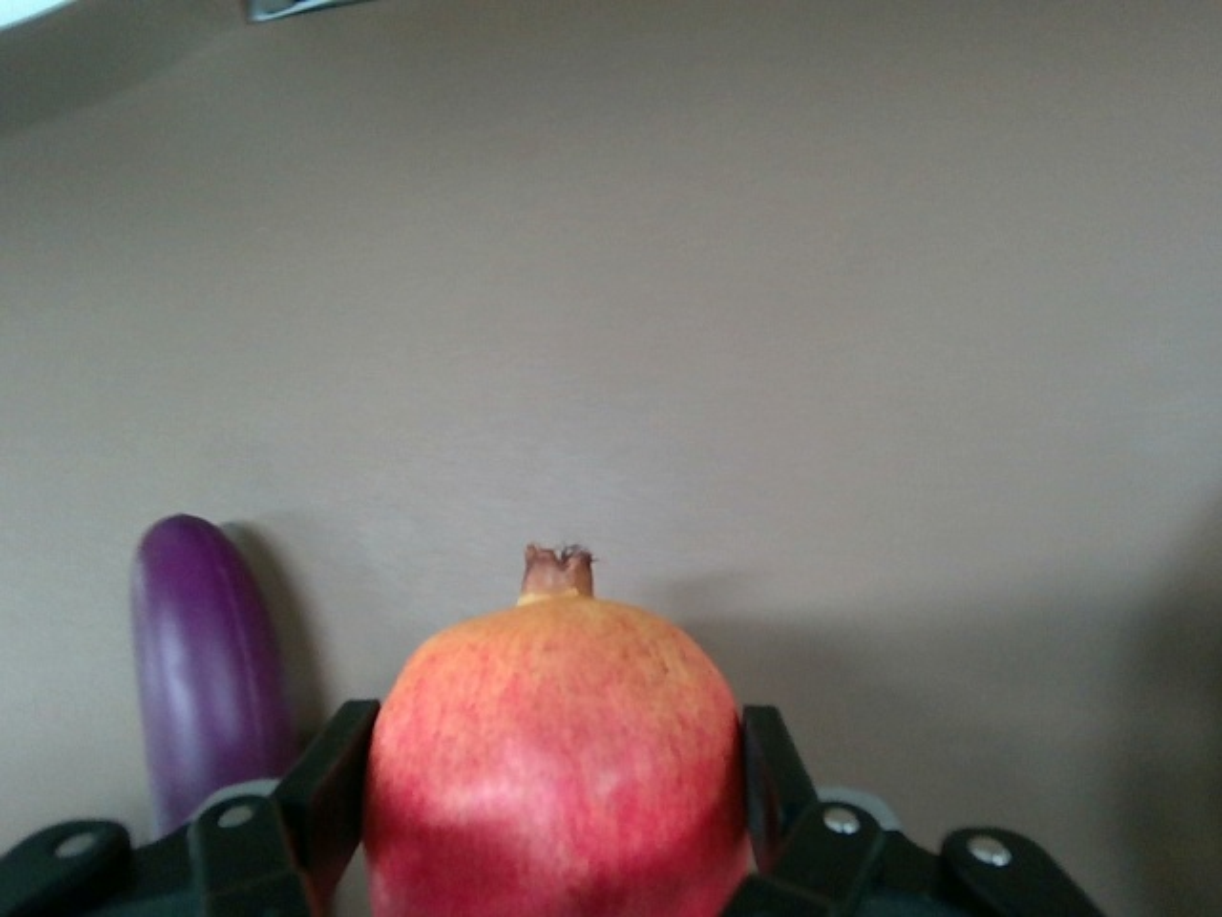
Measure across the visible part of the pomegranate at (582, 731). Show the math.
Physical size ≈ 6.9 cm
Endpoints: (375, 731), (737, 731)
Size in the image = 737 − 375 = 362 px
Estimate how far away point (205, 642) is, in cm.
22.2
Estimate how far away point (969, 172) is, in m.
0.233
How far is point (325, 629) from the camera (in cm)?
25.1
